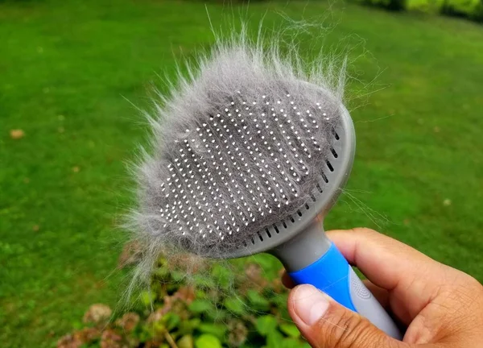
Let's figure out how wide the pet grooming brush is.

approximately 110 mm

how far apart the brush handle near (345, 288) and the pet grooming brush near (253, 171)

approximately 77 mm

